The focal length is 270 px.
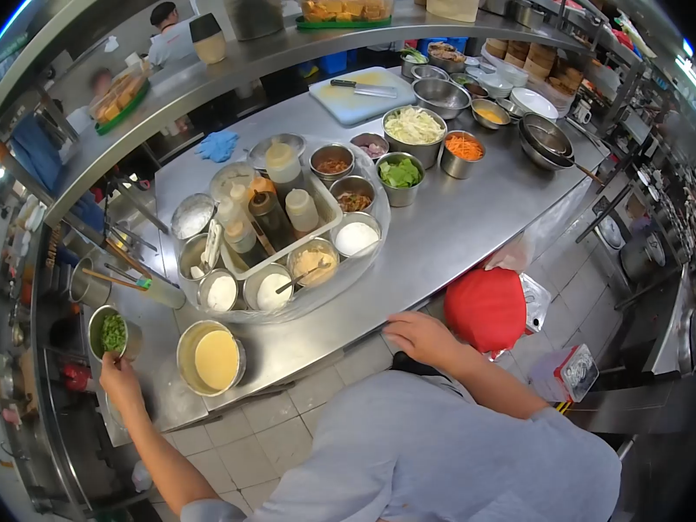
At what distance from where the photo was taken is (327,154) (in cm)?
77.6

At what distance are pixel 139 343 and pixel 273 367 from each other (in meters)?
0.334

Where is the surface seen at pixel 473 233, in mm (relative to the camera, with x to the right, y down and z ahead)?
(378, -82, 740)

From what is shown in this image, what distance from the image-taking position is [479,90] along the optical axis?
922 millimetres

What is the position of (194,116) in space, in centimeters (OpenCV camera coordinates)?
(-132.8, -126.8, 181.1)

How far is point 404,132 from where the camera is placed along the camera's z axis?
2.379ft

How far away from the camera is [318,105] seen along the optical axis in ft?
3.303

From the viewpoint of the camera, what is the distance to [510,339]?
936mm

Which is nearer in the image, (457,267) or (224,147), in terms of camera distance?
(457,267)

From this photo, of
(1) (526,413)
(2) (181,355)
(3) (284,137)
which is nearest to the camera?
(1) (526,413)

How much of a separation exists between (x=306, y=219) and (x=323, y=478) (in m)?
0.551

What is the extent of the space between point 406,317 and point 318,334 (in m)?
0.249

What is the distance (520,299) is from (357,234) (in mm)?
871

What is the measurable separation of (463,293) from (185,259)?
1.028 meters

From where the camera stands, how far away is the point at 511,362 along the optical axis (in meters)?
1.304

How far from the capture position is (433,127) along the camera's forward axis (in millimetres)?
715

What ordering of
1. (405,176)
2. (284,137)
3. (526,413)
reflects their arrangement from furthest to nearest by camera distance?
1. (284,137)
2. (405,176)
3. (526,413)

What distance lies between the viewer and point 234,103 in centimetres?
174.2

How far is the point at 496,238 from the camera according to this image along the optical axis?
2.368ft

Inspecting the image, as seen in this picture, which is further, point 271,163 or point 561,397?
point 561,397

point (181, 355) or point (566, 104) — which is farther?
point (566, 104)

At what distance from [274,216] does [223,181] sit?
349mm

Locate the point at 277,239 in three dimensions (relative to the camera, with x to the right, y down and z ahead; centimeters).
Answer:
(-17.8, -5.4, 65.7)
